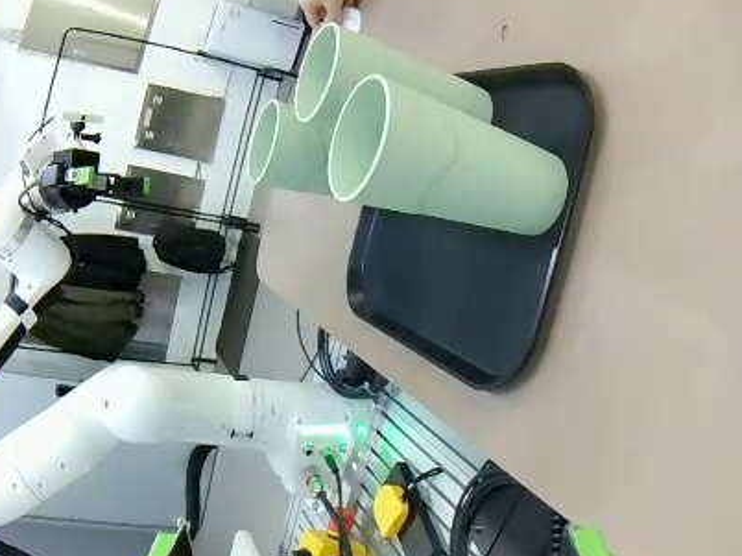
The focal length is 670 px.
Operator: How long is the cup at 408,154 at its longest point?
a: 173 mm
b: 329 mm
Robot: a
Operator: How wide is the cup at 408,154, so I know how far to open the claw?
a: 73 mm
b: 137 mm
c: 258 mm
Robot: a
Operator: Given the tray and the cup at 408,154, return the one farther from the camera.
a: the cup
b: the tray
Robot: b
